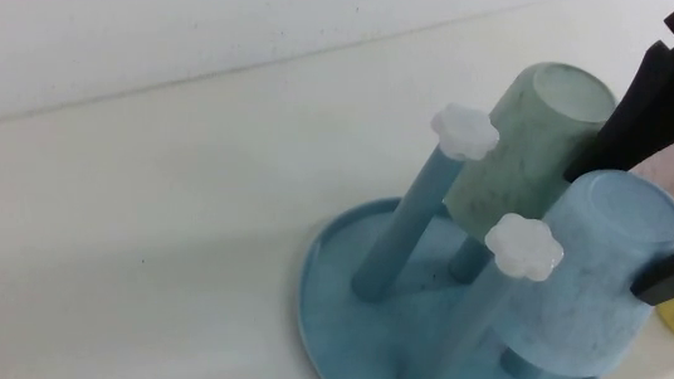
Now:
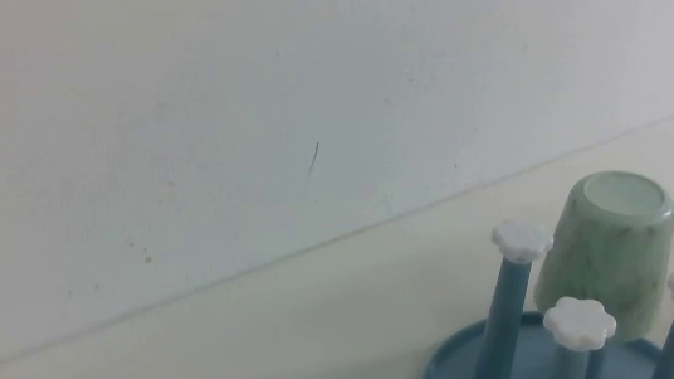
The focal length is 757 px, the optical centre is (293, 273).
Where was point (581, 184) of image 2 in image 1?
[529, 74]
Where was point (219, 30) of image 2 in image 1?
out of view
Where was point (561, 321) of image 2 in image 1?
[507, 243]
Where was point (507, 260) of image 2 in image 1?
[441, 151]
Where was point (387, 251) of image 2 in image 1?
[269, 102]
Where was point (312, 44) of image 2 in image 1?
out of view
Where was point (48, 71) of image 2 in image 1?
out of view
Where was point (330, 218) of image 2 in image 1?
[207, 52]
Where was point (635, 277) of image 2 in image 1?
[568, 189]
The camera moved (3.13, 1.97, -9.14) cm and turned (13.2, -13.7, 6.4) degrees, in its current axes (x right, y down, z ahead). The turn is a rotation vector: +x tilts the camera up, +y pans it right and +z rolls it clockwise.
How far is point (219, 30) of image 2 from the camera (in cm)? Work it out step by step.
Same point in image 1: out of view, so can't triangulate
Depth by eye: about 51.8 cm
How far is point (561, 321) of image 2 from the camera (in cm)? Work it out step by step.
Same point in image 1: (507, 243)
Lens distortion: small
Corrected for the turn = (507, 243) rotated by (-13.2, 13.7, -6.4) degrees = (731, 388)
Parallax in x = 731 - 561 = 170 px
Pixels from centre = 731 - 293 = 438 px
Depth = (focal length * move right - pixels from centre * move ahead) / parallax = (757 * 3.13 - 438 * (-9.14)) / 170 = (2369.41 - (-4003.32)) / 170 = 6372.73 / 170 = 37.5 cm
